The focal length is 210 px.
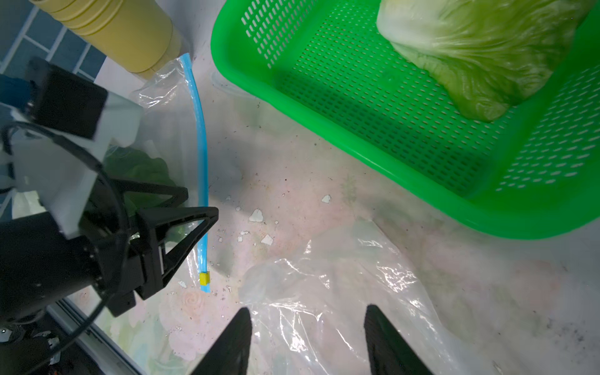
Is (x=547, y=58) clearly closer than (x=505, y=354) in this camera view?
Yes

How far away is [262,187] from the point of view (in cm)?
30.2

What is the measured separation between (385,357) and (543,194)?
18.5 centimetres

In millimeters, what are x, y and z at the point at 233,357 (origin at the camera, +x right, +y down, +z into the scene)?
(-24, 53, 73)

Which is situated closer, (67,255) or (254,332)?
(67,255)

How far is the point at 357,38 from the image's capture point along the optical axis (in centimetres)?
30.4

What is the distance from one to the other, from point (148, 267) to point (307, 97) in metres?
0.266

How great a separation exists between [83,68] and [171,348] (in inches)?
23.16

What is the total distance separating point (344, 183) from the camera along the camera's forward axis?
0.893 feet

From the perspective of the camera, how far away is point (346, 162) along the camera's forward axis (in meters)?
0.277

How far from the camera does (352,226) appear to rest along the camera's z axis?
25.9cm

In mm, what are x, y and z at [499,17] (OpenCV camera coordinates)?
(161, -136, 172)

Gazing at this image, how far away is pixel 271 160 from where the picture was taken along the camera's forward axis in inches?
12.07

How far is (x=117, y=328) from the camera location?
1.034 ft

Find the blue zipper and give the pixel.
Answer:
[202, 145]

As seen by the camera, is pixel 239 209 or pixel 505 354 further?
pixel 239 209

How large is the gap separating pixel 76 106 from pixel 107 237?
0.071 meters

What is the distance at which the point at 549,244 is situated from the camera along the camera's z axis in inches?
8.11
